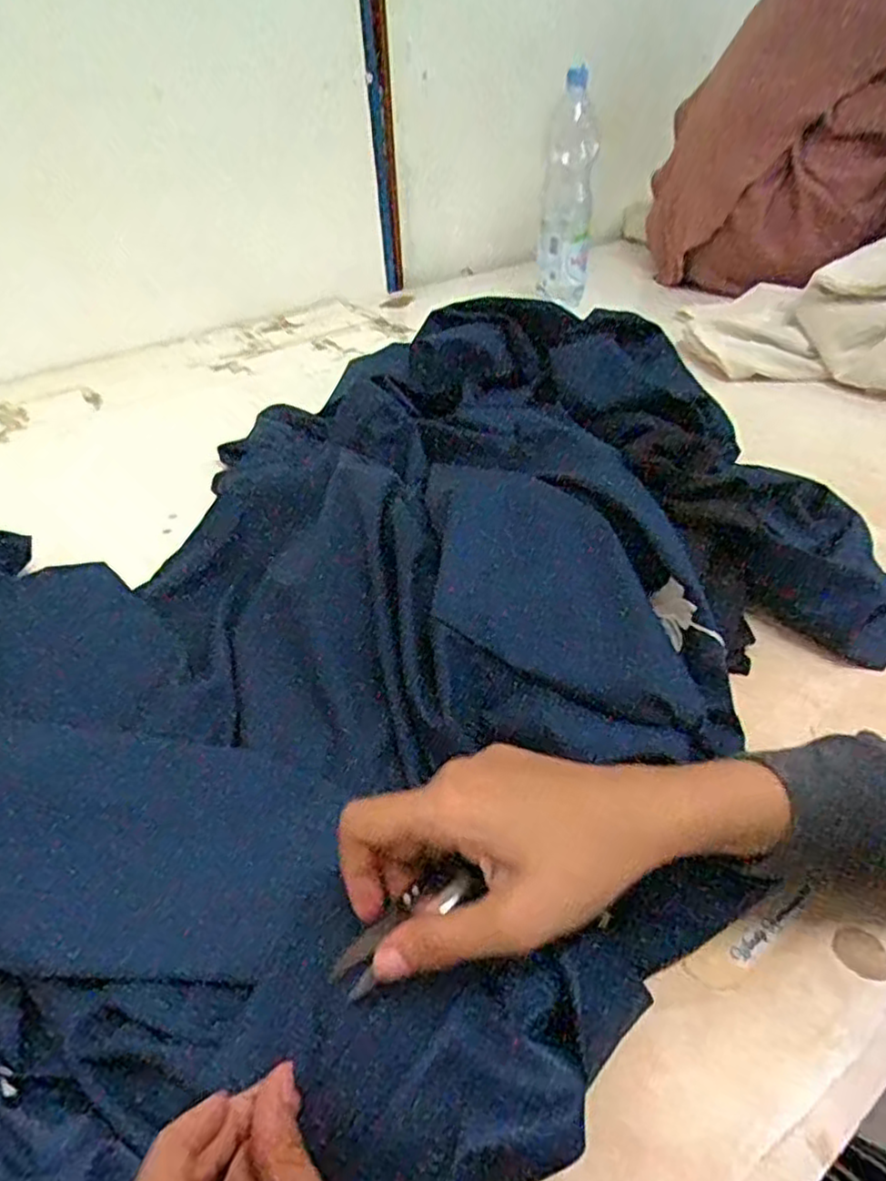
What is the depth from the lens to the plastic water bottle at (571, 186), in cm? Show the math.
Opposite edges: (582, 64), (559, 304)
True span across the view ≈ 42.3 cm
Span in pixels = sqrt((582 - 559)^2 + (304 - 64)^2) = 241 px
Focal length ≈ 700 px
Depth = focal length * true span / span in pixels = 700 * 42.3 / 241 = 122.9 cm
